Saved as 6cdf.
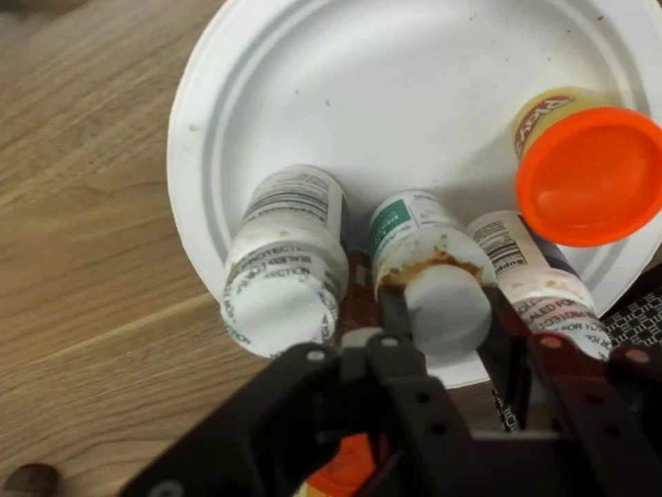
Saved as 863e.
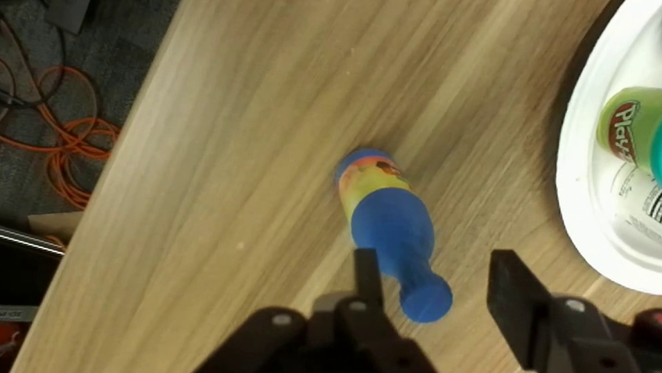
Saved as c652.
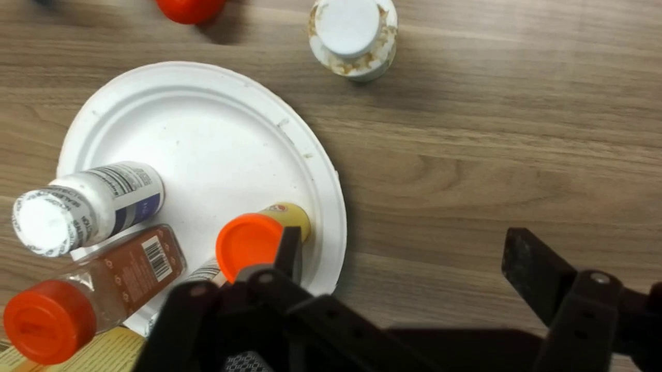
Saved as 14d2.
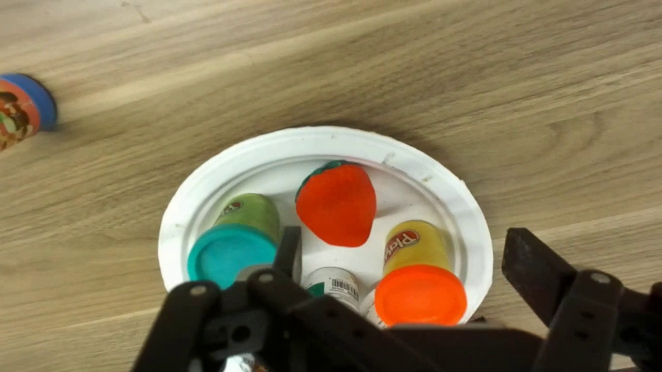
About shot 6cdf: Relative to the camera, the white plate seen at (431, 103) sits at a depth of 8.4 inches.
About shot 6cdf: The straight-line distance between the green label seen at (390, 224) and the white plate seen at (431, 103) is 2.3 inches.
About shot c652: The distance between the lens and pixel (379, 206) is 10.6 inches.
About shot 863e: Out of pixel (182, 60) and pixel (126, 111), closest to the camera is pixel (182, 60).
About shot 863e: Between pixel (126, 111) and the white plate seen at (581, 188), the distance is 48.0 inches.
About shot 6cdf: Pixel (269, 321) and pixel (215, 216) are 3.0 inches apart.
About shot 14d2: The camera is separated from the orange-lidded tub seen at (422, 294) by 8.4 inches.
